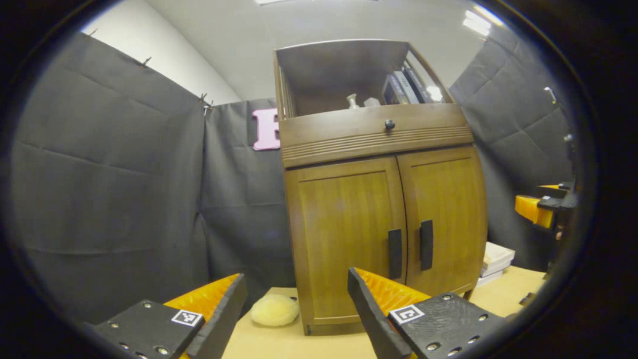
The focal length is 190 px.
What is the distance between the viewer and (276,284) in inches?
38.53

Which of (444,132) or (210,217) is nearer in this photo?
(444,132)

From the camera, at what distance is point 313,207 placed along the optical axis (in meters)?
0.42

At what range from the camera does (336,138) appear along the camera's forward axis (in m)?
0.44

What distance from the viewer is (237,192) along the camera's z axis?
41.42 inches

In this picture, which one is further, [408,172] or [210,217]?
[210,217]

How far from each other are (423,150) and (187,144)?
50.54 inches

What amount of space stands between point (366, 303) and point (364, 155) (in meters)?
0.36

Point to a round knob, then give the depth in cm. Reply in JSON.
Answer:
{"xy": [389, 123], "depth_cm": 42.2}

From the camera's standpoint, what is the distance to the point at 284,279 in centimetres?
98.9

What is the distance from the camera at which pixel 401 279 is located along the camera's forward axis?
363 mm

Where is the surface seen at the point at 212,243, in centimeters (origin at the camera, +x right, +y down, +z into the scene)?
(-61.9, 43.8, 94.9)

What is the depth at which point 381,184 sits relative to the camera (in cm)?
41.4

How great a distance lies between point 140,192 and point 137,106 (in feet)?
1.79

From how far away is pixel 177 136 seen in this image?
94.1 cm

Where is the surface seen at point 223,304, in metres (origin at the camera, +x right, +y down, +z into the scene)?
(-0.055, 0.088, 0.082)

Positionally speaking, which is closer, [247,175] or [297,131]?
[297,131]

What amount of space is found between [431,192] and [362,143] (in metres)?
0.21

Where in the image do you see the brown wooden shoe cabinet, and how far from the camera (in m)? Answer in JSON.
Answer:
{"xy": [383, 200], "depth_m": 0.408}
